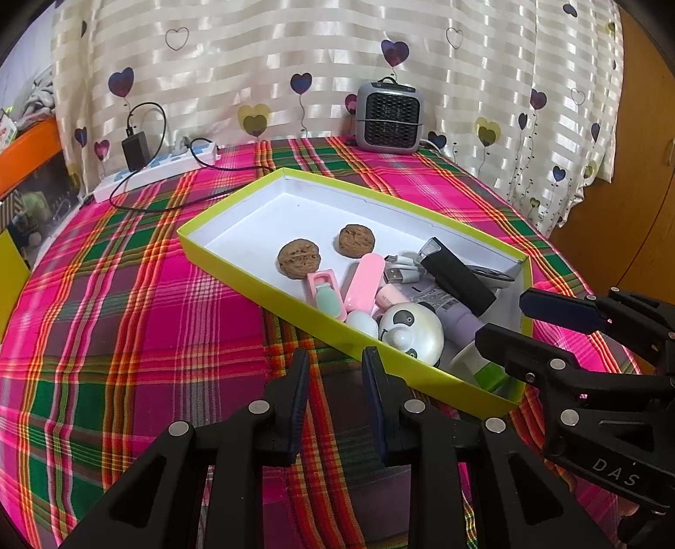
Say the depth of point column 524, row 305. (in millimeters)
136 millimeters

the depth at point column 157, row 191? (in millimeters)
338 millimeters

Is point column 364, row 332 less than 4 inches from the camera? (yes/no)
No

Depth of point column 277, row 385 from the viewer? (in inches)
4 inches

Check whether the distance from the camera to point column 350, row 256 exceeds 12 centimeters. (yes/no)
Yes

